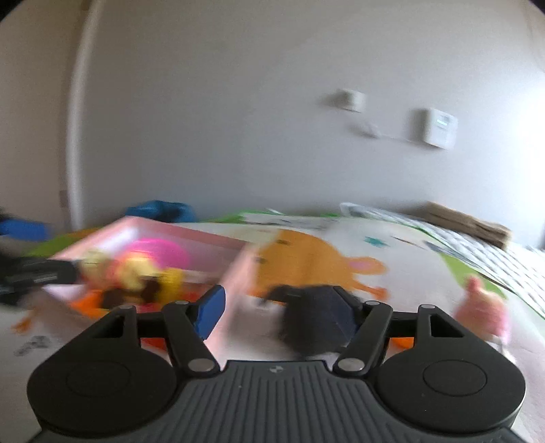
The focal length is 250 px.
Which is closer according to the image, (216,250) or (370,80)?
(216,250)

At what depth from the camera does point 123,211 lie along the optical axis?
1.166m

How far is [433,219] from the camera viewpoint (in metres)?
0.863

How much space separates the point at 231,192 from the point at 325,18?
0.882 metres

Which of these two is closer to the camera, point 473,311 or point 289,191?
point 473,311

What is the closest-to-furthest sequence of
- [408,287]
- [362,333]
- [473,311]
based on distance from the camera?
[362,333]
[473,311]
[408,287]

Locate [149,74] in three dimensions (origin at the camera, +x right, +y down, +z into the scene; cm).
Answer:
(-61.9, -74.8, 89.7)

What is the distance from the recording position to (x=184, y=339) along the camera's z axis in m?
0.066

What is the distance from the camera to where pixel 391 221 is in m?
0.812

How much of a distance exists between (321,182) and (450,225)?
1.840 ft

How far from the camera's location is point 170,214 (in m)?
1.080

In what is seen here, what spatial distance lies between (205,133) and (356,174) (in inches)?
26.06

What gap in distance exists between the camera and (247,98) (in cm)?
92.1

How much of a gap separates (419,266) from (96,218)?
1.576 meters

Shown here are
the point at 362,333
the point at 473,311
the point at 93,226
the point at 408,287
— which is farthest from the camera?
the point at 93,226

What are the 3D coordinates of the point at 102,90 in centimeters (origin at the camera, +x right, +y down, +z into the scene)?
(-94.6, -75.7, 92.8)

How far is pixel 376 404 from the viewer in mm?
43

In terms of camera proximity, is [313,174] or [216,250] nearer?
[216,250]

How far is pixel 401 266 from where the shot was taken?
384mm

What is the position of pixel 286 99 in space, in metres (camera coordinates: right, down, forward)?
(0.026, -0.533, 0.908)

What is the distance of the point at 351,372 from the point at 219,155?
1063 millimetres

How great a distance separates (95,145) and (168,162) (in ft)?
1.713

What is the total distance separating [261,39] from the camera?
0.818m
